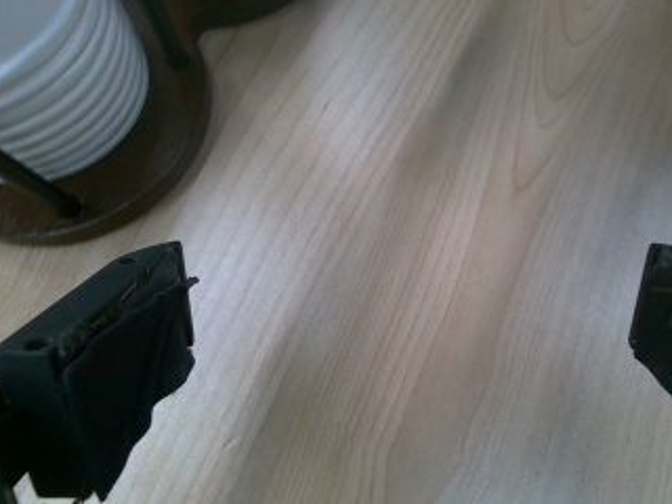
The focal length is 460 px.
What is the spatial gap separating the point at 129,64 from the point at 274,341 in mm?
100

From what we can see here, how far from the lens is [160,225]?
0.162m

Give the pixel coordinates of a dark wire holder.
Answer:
(143, 158)

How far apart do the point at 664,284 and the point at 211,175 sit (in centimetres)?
14.2

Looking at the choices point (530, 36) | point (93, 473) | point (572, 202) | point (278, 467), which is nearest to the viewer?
point (93, 473)

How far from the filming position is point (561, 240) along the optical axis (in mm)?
163

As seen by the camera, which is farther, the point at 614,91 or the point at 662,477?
the point at 614,91

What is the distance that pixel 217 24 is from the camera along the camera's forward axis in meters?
0.180

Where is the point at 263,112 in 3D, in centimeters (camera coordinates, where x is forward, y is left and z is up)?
(17.5, 2.7, 5.3)

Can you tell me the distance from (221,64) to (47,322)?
0.465ft

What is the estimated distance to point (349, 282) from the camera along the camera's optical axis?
0.516 ft

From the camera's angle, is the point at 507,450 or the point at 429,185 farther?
the point at 429,185

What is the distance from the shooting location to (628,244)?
0.163 meters

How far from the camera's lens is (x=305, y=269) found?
0.519 ft

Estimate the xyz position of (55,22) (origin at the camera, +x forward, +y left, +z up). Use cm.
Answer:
(11.5, 6.9, 5.7)

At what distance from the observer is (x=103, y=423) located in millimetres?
67

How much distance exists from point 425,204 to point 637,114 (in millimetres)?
99

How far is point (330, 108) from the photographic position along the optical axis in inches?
6.92
